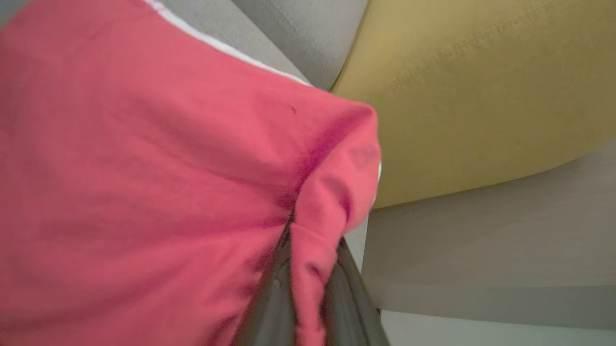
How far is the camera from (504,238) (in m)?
0.406

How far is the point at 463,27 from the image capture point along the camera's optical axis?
29.8 cm

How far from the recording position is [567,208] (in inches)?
14.17

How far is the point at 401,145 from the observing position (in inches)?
16.14

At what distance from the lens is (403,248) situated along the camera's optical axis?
532 millimetres

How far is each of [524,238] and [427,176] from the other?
0.605ft

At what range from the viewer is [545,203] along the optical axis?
38.3 cm

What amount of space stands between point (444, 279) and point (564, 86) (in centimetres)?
34.6

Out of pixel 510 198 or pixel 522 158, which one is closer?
pixel 522 158

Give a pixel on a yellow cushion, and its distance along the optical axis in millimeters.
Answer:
(481, 95), 313 millimeters

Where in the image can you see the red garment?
(144, 168)

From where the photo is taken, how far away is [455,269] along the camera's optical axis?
1.435ft

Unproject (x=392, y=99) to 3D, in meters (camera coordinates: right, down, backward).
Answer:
(0.131, -0.144, -0.367)

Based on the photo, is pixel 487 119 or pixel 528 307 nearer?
pixel 487 119

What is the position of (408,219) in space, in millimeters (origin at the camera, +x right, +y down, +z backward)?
(236, 64, -558)

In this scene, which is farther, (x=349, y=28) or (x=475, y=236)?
(x=349, y=28)

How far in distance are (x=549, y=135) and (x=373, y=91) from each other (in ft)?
0.863

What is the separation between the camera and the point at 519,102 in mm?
306

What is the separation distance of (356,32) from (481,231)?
1.678 ft
